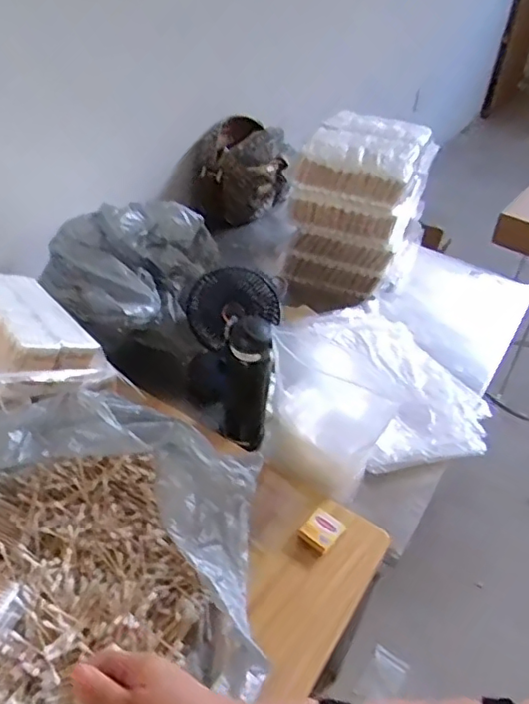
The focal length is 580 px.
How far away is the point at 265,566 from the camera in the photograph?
0.69 metres

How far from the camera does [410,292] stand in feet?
4.60

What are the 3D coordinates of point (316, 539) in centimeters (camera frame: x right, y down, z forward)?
(6.3, 22.6, 71.1)

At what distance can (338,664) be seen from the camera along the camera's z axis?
1156 millimetres

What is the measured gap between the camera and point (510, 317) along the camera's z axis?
1.48m

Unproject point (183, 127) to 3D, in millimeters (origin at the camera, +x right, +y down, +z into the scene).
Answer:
(-222, -615, 1556)

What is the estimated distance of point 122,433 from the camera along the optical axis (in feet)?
2.11

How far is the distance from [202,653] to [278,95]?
4.093 feet

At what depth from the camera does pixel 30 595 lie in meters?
0.59

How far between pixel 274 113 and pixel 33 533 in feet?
3.92

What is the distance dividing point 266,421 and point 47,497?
0.34 meters

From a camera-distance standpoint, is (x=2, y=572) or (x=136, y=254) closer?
(x=2, y=572)

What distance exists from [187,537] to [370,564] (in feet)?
0.78

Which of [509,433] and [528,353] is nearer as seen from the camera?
[509,433]

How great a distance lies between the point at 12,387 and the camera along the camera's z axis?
698mm

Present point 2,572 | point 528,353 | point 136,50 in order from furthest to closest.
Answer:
point 528,353, point 136,50, point 2,572

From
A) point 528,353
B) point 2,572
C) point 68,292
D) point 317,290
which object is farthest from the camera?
point 528,353

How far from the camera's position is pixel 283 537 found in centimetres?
71.7

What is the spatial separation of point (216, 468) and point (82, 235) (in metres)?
0.56

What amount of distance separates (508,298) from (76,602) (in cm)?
123.0

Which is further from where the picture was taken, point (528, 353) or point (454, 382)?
point (528, 353)

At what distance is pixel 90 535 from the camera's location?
651mm

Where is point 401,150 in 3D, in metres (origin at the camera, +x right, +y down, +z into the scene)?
(0.254, -0.374, 1.062)
